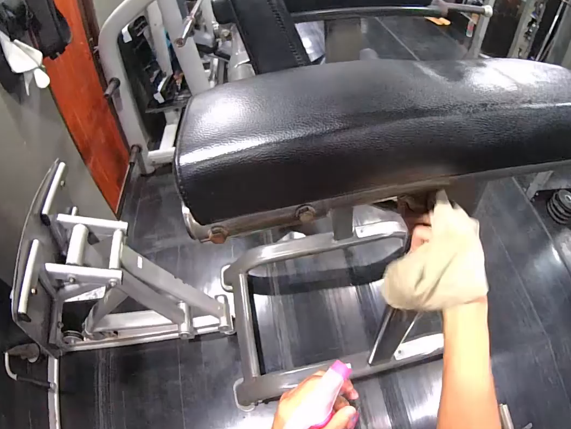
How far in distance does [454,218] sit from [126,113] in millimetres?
2022

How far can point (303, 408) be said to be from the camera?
0.281 metres

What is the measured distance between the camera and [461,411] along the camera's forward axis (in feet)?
0.955

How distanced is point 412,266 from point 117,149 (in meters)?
2.025

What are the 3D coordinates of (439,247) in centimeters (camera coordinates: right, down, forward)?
(15.5, 3.3, 31.1)

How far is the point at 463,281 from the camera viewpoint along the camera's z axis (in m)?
0.308

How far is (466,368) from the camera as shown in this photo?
299mm

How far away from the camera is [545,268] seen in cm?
162.8

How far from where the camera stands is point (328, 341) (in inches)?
56.07

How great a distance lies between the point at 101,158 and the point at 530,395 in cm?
279.5

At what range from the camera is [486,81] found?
10.37 inches

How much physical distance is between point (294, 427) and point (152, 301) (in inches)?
43.06

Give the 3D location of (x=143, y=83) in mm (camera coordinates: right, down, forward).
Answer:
(-1024, -921, 2079)

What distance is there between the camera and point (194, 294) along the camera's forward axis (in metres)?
1.224

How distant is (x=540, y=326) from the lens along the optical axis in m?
1.356

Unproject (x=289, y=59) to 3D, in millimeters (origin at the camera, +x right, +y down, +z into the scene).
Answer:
(-1, -211, 421)
